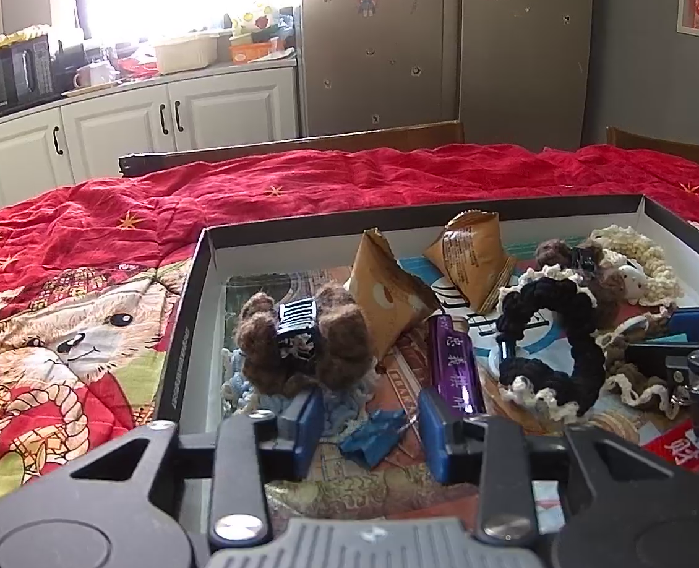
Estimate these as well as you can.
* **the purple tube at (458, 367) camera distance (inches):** 7.4
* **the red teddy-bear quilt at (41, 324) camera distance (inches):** 9.9
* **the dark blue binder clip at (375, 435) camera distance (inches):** 6.7
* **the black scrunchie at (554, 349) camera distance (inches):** 8.4
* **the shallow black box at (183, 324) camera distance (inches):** 7.7
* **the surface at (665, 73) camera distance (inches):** 38.7
